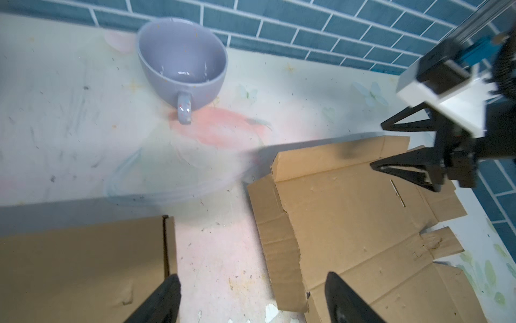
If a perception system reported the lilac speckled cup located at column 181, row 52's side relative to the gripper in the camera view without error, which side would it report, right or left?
left

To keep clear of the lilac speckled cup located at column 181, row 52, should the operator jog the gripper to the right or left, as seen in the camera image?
right

